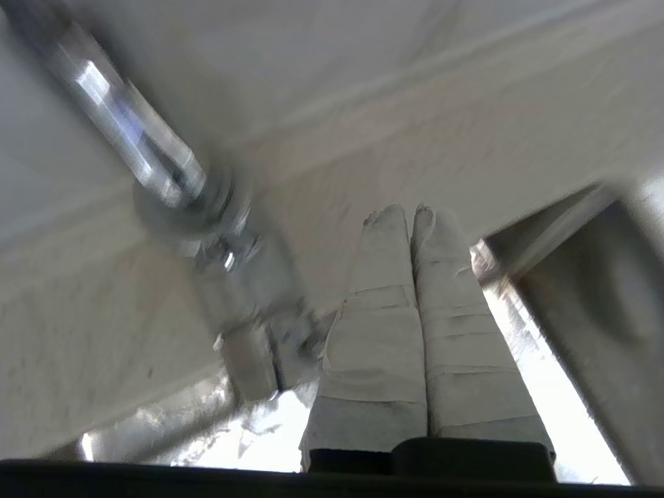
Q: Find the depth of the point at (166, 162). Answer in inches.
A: 6.2
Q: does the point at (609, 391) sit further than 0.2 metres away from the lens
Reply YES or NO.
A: YES.
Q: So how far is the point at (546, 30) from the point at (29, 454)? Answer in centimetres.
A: 43.0
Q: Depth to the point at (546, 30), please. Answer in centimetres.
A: 30.7
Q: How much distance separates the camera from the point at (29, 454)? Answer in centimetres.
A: 26.7
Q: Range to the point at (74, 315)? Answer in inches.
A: 11.0
